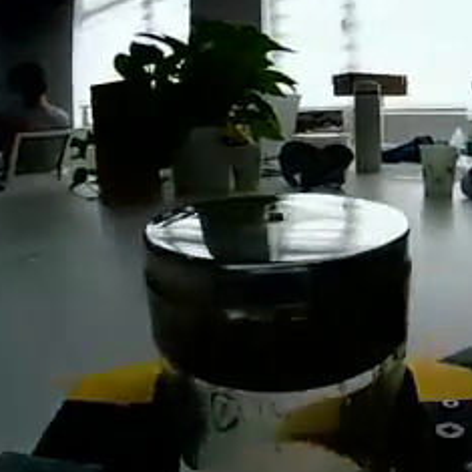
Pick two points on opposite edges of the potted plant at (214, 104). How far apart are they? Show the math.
True size ≈ 31.6 cm
Opposite edges: (153, 123), (291, 82)
Apparent size = √((291 − 153)² + (123 − 82)²) = 144 px
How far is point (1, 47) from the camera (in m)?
4.096
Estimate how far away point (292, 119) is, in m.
1.484
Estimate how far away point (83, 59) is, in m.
3.651
